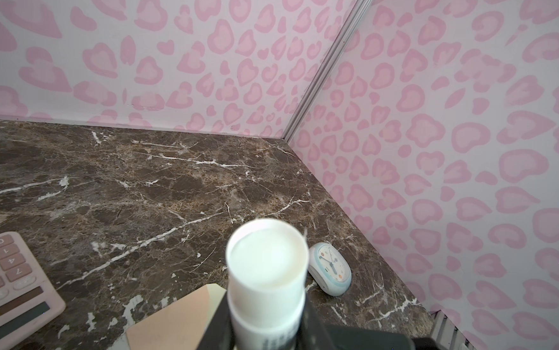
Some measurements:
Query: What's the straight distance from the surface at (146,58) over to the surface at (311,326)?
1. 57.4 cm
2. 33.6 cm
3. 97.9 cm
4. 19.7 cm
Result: 1
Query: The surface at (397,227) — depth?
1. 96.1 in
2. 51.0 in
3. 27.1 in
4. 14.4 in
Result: 3
